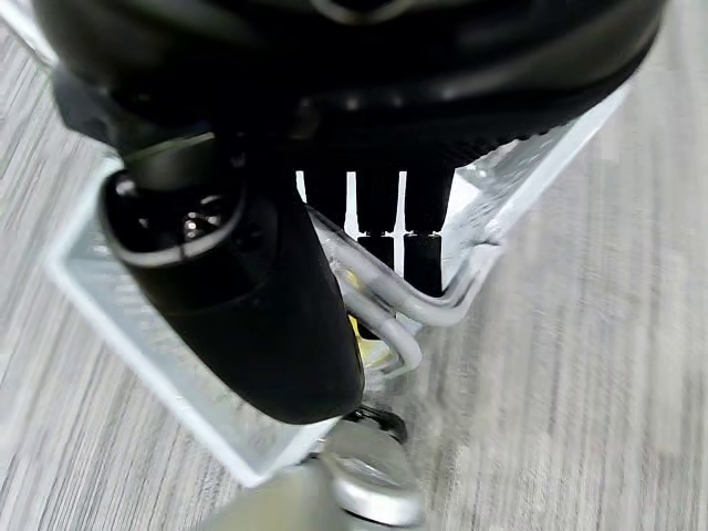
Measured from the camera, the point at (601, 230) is 61.1 centimeters away.
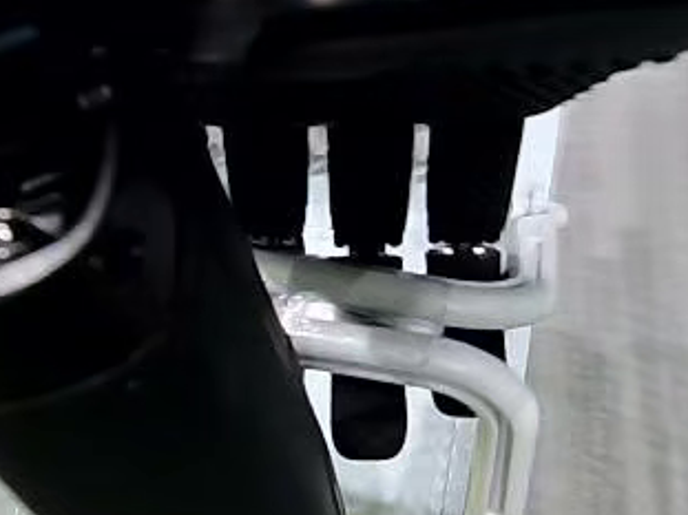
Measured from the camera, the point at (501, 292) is 10.1 centimeters away.
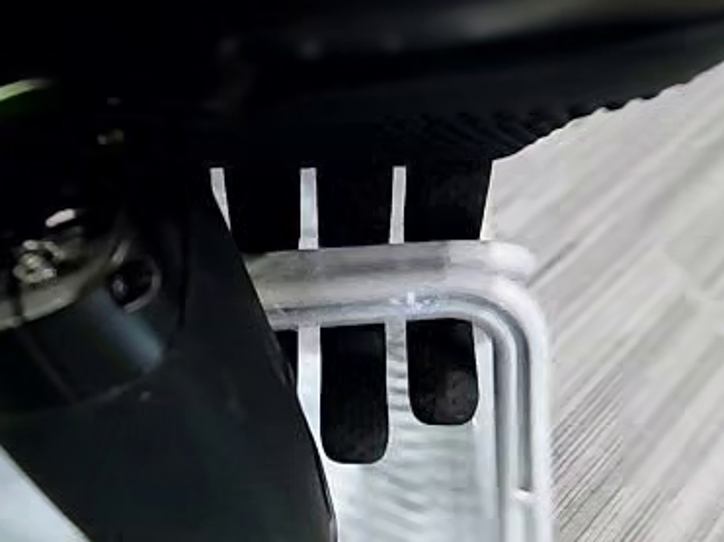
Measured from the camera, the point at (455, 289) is 11.1 centimeters away.
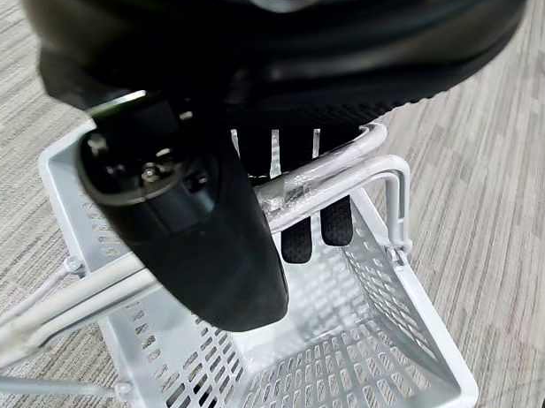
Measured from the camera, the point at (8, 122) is 76.5 centimeters away.
